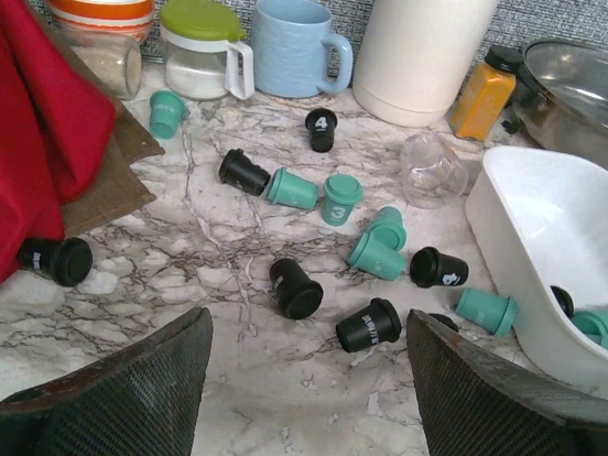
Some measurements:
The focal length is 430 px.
* **the basket @ (555, 221) lateral side relative to the gripper:** Right
* **the scattered capsules @ (369, 325) sideways distance from gripper:** Right 0.05 meters
* **the scattered capsules @ (369, 325) along-axis distance ahead of gripper:** 0.09 meters
